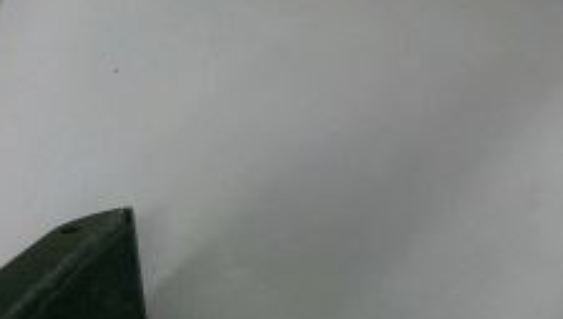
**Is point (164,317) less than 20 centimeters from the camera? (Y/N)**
Y

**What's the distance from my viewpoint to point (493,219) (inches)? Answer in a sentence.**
The distance between the lens and point (493,219) is 4.1 inches.

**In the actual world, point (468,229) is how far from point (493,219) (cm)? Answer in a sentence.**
The real-world distance between point (468,229) and point (493,219) is approximately 0.6 centimeters.

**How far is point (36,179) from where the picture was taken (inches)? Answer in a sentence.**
The depth of point (36,179) is 4.7 inches.

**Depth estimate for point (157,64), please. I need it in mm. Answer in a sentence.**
The range from the camera to point (157,64) is 131 millimeters.

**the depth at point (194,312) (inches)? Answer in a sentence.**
Point (194,312) appears at a camera distance of 4.0 inches.

